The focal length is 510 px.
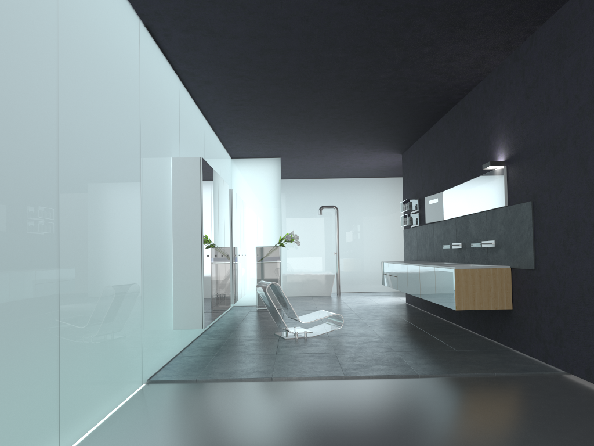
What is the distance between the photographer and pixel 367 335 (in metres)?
8.06

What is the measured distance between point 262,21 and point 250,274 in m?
8.29

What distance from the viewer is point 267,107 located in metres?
8.71

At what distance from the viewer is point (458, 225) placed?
28.6ft

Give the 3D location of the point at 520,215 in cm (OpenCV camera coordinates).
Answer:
(275, -23, 635)

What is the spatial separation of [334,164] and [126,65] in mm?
9846

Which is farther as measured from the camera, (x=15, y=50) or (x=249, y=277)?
(x=249, y=277)

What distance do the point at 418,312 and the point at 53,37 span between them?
922 centimetres

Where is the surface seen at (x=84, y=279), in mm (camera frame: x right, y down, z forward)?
(-1582, 334, 3837)

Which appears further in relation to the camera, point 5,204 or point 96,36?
point 96,36

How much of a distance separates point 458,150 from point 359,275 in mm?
8696

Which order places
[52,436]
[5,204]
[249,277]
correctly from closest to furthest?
1. [5,204]
2. [52,436]
3. [249,277]

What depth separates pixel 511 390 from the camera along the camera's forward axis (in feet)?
15.8

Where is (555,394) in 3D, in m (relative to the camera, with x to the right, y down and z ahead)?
(2.33, 1.44, 4.64)

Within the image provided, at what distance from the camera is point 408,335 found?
26.0ft

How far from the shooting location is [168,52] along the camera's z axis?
248 inches

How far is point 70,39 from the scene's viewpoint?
3666 mm

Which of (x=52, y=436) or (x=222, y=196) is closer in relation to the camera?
(x=52, y=436)

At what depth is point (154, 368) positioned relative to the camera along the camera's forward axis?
568cm

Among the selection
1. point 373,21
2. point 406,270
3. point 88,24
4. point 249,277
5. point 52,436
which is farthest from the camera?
point 249,277

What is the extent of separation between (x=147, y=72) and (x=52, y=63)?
234 cm

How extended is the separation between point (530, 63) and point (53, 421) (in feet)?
19.8

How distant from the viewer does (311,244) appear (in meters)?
16.9
